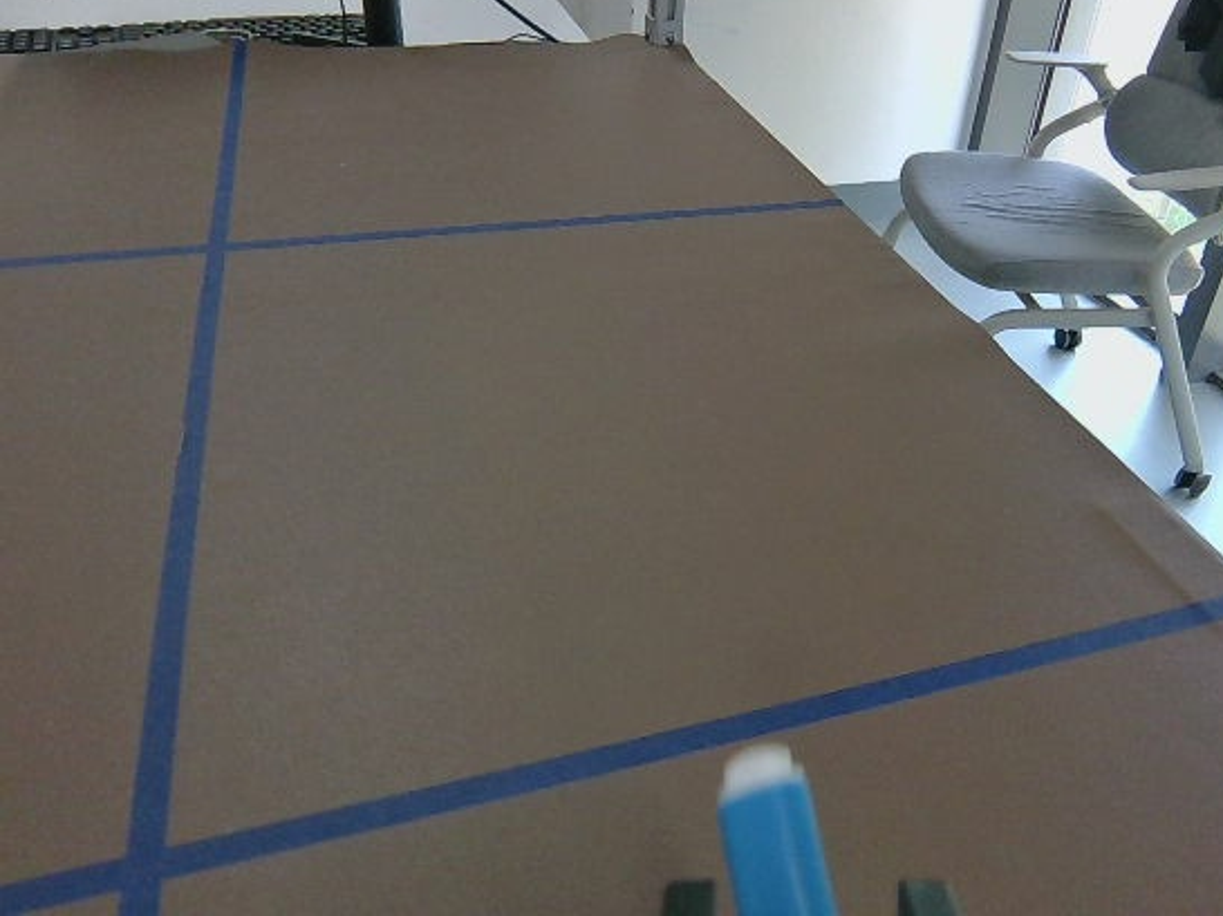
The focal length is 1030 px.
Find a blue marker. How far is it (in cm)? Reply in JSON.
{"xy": [769, 816], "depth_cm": 20.2}
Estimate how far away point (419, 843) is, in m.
0.303
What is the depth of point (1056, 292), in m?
1.690
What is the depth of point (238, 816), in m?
0.305
